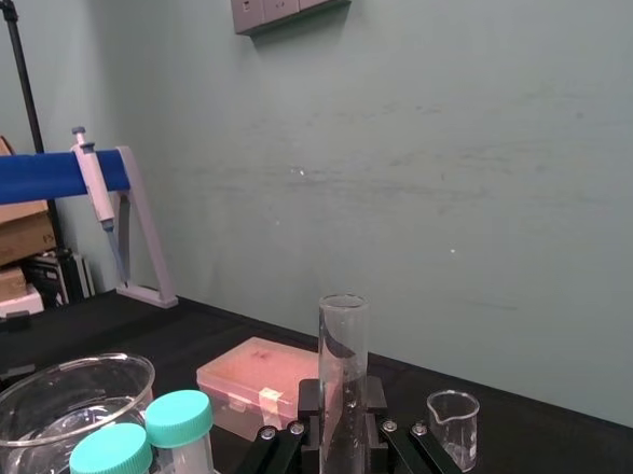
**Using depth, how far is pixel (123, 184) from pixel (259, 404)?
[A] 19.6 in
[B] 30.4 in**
[A]

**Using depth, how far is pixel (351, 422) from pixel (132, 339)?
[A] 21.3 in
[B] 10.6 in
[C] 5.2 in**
[A]

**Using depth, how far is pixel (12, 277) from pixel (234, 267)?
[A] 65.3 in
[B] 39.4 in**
[B]

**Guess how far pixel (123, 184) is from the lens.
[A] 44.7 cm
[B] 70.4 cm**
[B]

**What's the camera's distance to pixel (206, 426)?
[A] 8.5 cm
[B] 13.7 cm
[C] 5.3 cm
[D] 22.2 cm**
[D]

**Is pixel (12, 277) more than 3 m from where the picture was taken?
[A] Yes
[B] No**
[B]

